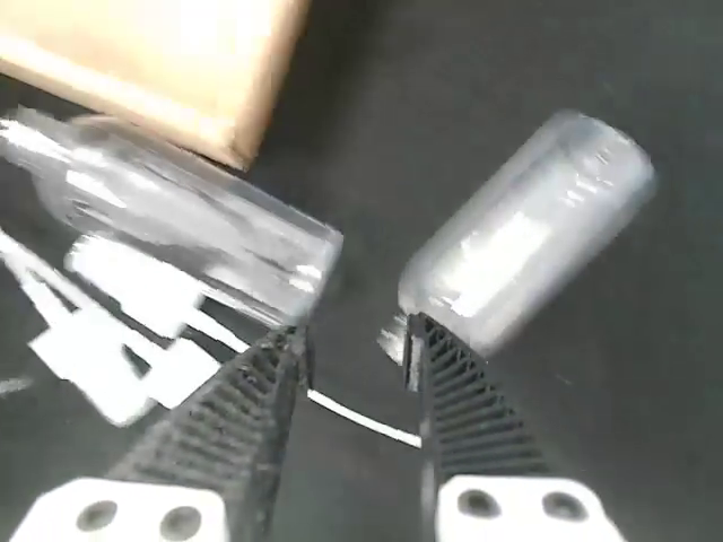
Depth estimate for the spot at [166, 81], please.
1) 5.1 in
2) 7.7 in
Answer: 2
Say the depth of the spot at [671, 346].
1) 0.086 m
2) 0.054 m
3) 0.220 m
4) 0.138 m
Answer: 3
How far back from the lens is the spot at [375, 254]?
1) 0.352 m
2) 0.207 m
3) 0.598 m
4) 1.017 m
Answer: 2
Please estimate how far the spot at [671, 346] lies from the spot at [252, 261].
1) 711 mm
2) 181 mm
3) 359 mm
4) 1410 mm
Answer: 2
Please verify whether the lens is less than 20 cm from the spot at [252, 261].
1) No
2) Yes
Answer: 2
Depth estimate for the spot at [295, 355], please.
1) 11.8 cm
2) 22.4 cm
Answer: 1
